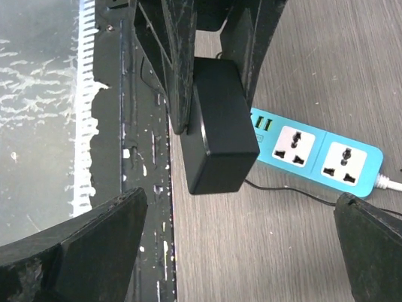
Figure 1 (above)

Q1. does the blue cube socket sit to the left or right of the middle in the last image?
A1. Right

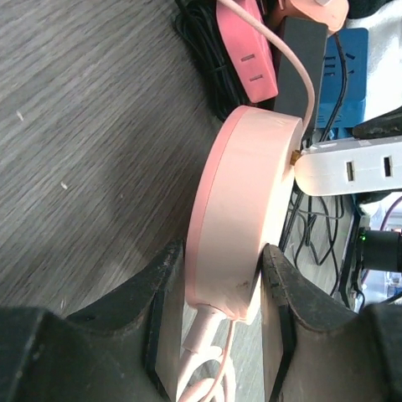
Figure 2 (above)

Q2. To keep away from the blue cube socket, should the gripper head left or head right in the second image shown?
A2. Left

